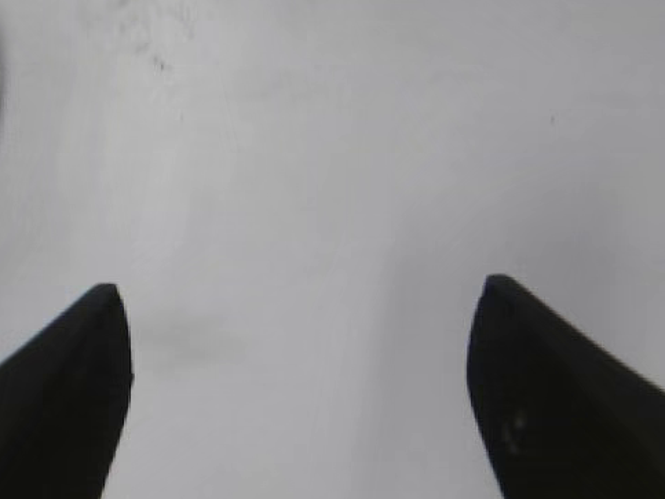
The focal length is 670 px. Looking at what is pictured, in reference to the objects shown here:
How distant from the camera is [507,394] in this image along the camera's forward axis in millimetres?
107

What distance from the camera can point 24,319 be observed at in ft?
1.24

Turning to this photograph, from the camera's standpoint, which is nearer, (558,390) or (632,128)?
(558,390)

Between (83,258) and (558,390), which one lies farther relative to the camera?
(83,258)

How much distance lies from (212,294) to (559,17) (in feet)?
0.81

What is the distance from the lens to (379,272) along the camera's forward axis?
38.1cm

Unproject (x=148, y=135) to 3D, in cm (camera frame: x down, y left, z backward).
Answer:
(-6.4, 10.3, -37.2)

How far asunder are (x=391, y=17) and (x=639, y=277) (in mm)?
199

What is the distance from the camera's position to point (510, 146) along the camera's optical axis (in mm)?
377

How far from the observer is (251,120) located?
0.37m

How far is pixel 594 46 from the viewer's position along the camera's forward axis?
37.3 centimetres

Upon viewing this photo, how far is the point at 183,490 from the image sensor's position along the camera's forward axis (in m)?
0.39

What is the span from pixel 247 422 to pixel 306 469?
4.2 centimetres

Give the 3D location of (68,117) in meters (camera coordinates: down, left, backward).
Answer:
(-0.073, 0.148, -0.370)

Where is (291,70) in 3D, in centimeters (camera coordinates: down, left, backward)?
(-10.0, 2.3, -37.1)

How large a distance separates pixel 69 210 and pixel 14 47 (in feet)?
0.31

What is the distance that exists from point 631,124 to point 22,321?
0.35 m

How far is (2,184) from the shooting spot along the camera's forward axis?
0.37 meters

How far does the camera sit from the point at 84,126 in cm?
37.1

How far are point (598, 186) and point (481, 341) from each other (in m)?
0.29

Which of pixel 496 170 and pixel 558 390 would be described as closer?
pixel 558 390
